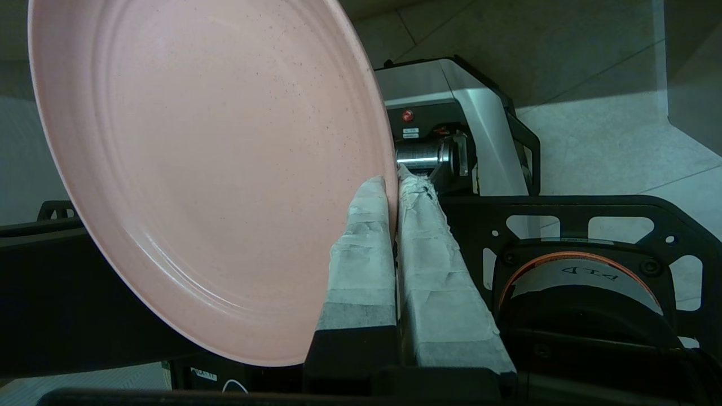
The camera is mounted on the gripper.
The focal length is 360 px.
Question: When you look at this photo, can you tell me which of the two, the spot at (691,40) or the spot at (2,184), is positioned farther away from the camera that took it? Reply in plain English.
Answer: As for the spot at (691,40) and the spot at (2,184), the farther away is the spot at (2,184).

Question: How far away from the viewer does the spot at (383,44) sit? Round it. Reply in plain English.
Answer: The z-distance from the camera to the spot at (383,44) is 45 in.

Question: What's the depth of the spot at (487,149) in this frame? Round it. Reply in plain English.
Answer: In camera coordinates, the spot at (487,149) has a depth of 35 in.

Question: Given the spot at (439,72) and the spot at (487,42), return the one farther from the camera. Reply in plain English.
Answer: From the camera's viewpoint, the farther of the spot at (439,72) and the spot at (487,42) is the spot at (487,42).

Question: Compute the norm of the vector from the spot at (691,40) to the spot at (2,184). Round it. Reply in plain English.
Answer: The actual distance between the spot at (691,40) and the spot at (2,184) is close to 58 in.

Question: Along the viewing direction, how far away is the spot at (635,30)? Round it. Reply in plain English.
Answer: The z-distance from the camera to the spot at (635,30) is 34 in.

Question: How far do you reckon the spot at (439,72) is from the spot at (487,42)? Round it. Reply in plain English.
Answer: The straight-line distance between the spot at (439,72) and the spot at (487,42) is 11 in.

